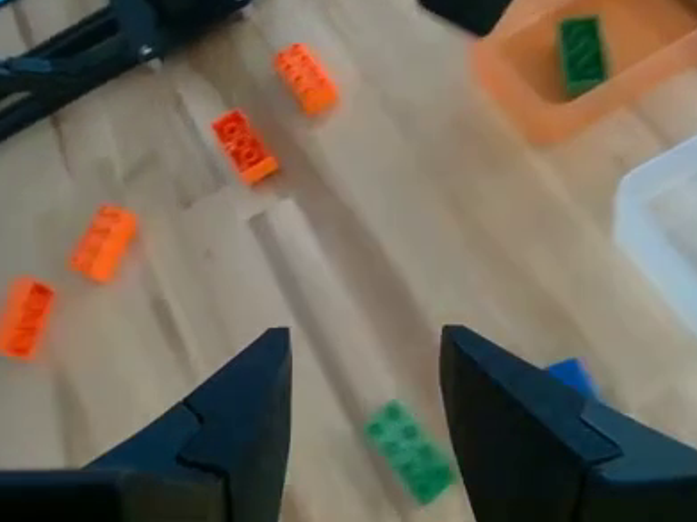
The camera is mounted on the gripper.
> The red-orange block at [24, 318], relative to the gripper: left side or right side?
left
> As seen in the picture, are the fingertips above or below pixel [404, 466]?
above
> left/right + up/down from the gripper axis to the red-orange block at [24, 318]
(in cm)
left 25.3 centimeters, down 16.2 centimeters
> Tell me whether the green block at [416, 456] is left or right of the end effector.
right
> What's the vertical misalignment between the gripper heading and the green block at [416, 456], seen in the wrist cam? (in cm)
down 21.3 centimeters
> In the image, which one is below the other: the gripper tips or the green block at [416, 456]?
the green block at [416, 456]
